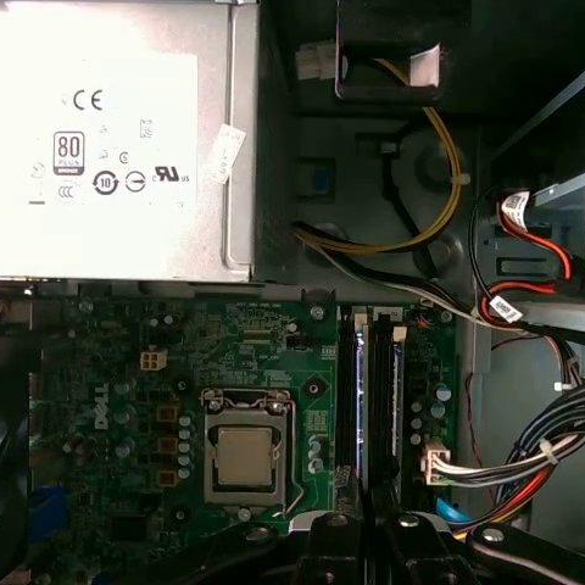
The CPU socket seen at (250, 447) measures 4.9 cm across.
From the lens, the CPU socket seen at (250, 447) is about 26.9 cm away.
